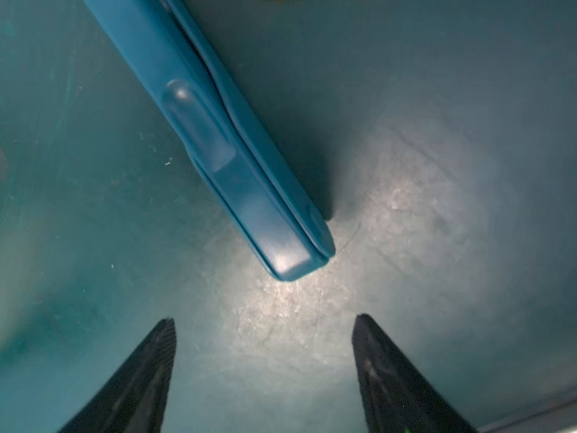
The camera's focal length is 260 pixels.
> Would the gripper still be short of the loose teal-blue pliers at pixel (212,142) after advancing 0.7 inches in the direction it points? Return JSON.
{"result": true}
